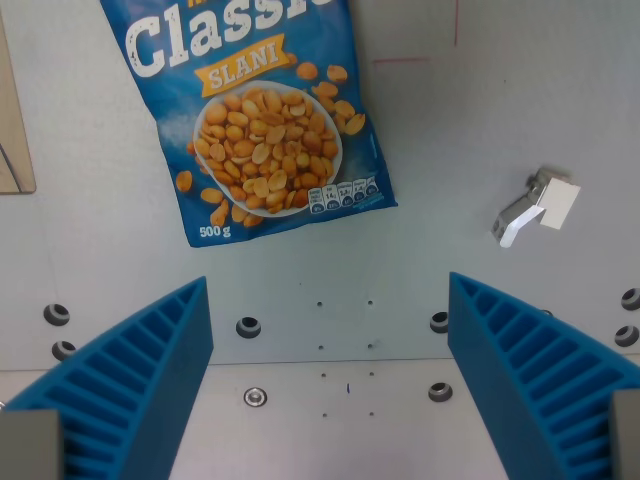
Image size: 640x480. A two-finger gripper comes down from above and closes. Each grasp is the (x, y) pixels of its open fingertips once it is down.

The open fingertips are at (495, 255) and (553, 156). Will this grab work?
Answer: Yes

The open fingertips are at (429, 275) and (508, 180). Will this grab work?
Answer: No

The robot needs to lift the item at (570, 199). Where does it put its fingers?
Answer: [[495, 183], [570, 231]]

